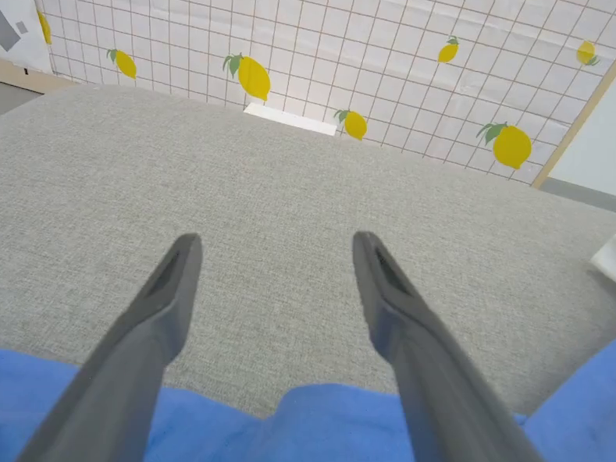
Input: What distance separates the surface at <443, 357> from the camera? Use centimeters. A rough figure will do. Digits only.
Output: 7
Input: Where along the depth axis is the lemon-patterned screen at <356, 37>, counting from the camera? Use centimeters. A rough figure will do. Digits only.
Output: 77
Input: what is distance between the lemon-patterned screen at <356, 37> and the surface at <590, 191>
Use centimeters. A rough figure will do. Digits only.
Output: 78
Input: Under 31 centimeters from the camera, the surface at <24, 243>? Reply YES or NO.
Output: YES
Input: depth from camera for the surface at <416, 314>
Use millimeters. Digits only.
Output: 81
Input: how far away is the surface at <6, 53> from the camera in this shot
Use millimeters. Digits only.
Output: 920
